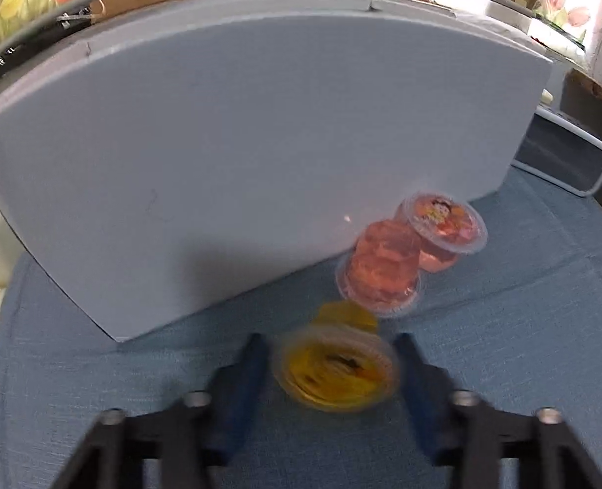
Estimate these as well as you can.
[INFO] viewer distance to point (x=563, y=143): 7.7 inches
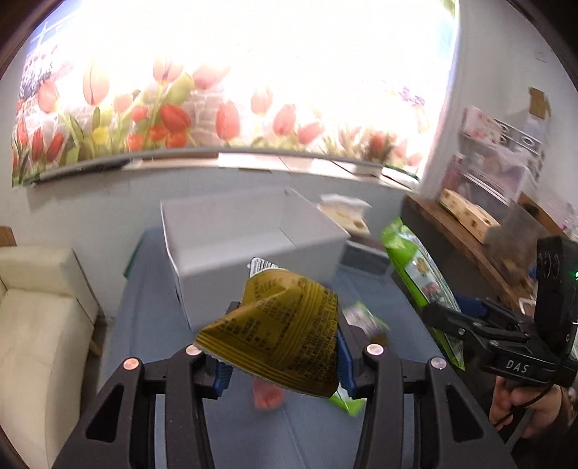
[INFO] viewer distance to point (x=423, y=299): 6.0 inches
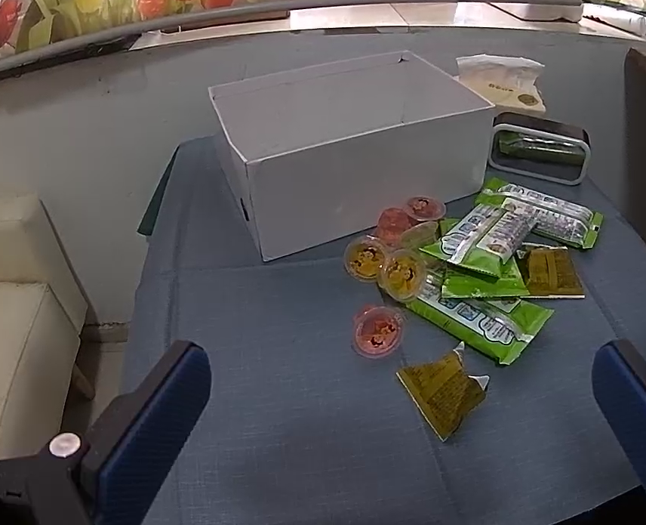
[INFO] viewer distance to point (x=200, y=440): 13.7 inches
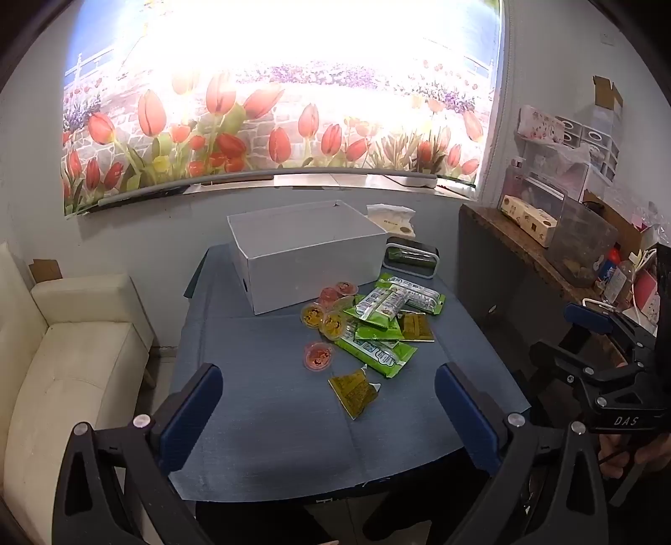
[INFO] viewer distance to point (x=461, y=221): 35.0 inches
